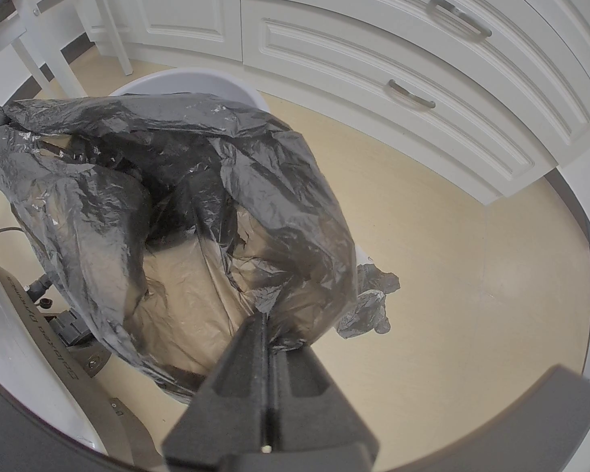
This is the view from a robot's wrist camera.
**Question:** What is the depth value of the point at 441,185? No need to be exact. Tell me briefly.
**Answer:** 20 inches.

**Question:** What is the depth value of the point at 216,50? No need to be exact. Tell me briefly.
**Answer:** 15 inches.

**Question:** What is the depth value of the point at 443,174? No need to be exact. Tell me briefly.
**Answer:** 20 inches.

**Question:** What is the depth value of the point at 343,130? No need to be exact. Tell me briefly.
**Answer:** 20 inches.

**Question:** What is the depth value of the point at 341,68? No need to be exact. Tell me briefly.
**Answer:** 14 inches.

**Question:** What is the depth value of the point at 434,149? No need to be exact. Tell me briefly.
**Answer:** 18 inches.

